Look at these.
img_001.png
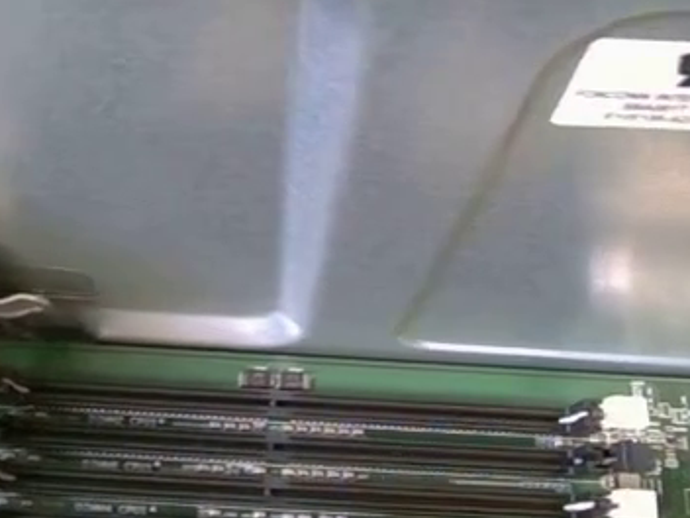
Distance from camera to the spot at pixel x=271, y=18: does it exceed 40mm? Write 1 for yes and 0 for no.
1
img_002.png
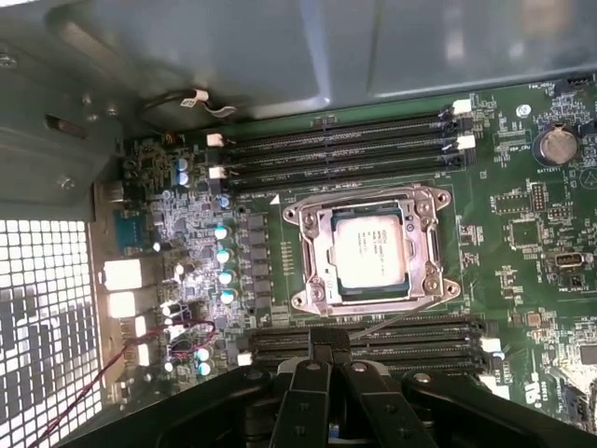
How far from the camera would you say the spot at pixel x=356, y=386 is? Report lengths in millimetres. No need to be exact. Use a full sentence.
In this image, the depth of the spot at pixel x=356, y=386 is roughly 106mm.
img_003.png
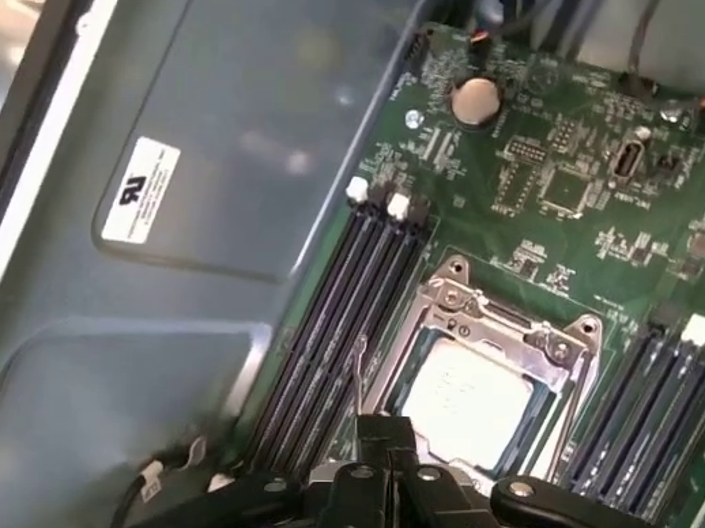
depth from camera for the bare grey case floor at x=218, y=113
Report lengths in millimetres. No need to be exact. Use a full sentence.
From where the picture was taken, the bare grey case floor at x=218, y=113 is about 163mm away.
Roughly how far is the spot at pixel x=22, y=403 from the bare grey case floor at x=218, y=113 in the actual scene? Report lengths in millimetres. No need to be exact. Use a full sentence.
In the real scene, the spot at pixel x=22, y=403 and the bare grey case floor at x=218, y=113 are separated by 101mm, point to point.
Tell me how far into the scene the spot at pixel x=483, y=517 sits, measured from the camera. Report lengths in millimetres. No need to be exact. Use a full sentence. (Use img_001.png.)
The camera is separated from the spot at pixel x=483, y=517 by 177mm.
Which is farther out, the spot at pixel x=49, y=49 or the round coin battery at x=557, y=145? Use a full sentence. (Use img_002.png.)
Between the spot at pixel x=49, y=49 and the round coin battery at x=557, y=145, the object deeper in the scene is the round coin battery at x=557, y=145.
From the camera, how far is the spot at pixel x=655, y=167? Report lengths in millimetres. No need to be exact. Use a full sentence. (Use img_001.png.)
Looking through the camera, the spot at pixel x=655, y=167 is about 108mm away.
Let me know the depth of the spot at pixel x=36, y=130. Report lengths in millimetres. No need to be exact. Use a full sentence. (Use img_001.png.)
The distance from the camera to the spot at pixel x=36, y=130 is 109mm.
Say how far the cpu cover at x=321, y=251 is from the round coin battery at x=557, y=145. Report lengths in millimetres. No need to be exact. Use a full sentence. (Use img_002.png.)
The round coin battery at x=557, y=145 lies at a distance from the cpu cover at x=321, y=251 of about 149mm.
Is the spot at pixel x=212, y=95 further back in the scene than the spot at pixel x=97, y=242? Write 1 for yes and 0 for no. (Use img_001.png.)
0
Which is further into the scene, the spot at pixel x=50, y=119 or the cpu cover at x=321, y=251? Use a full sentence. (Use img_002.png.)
Of the spot at pixel x=50, y=119 and the cpu cover at x=321, y=251, the one sitting further away is the cpu cover at x=321, y=251.
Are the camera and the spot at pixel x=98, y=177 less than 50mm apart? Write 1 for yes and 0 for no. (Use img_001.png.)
0
